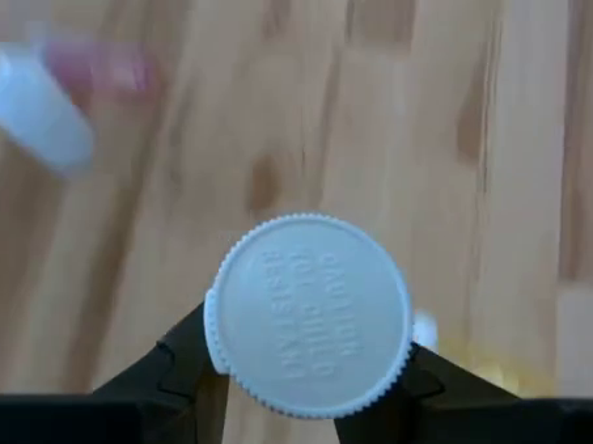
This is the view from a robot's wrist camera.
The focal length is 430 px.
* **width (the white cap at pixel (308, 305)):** 3cm.
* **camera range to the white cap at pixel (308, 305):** 6cm.
